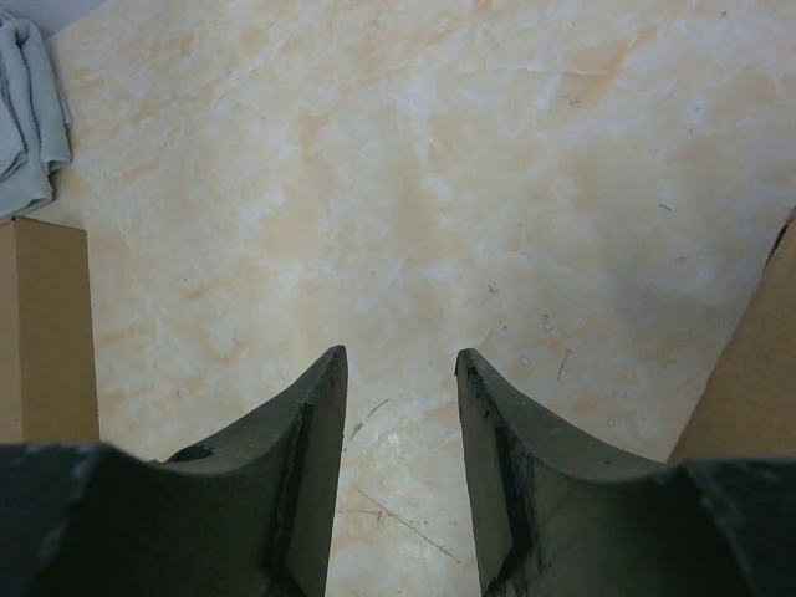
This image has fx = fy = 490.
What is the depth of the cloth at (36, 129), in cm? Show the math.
True size ≈ 17.7 cm
Endpoints: (36, 26), (36, 209)
Size in pixels = 209 − 26 = 183 px
Distance from the camera = focal length × true size ÷ size in pixels = 490 × 17.7 ÷ 183 = 47.4 cm
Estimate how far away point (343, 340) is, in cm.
33.5
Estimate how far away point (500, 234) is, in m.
0.30
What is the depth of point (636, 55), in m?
0.28
